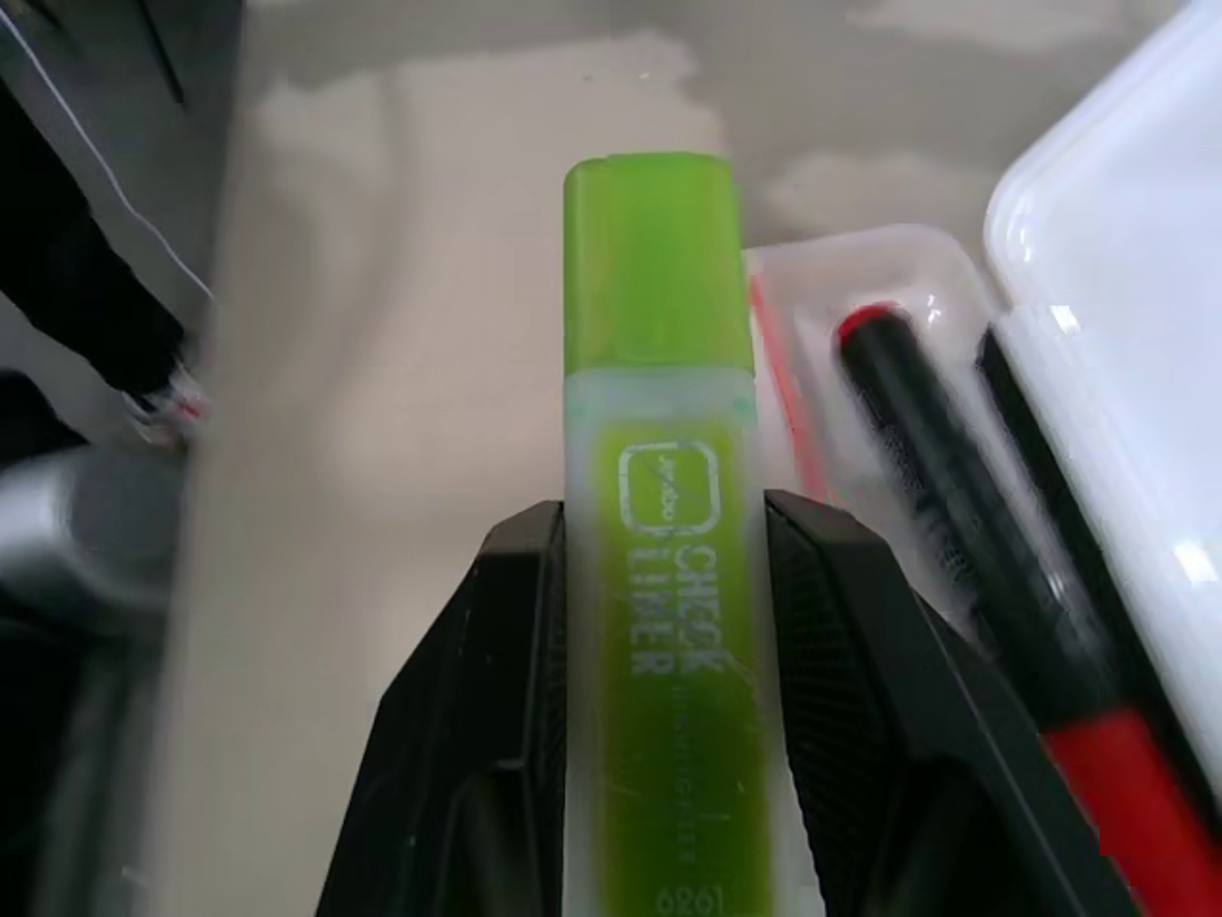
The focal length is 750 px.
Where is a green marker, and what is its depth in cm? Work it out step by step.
Position in the image: (653, 554)
Endpoints: (570, 535), (761, 534)
Span in pixels = √((761 − 570)² + (535 − 534)²) = 191 px
Actual span ≈ 2.2 cm
Distance from the camera = focal length × actual span ÷ span in pixels = 750 × 2.2 ÷ 191 = 8.6 cm
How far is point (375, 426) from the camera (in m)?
0.193
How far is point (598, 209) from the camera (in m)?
0.102
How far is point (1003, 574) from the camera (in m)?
0.142
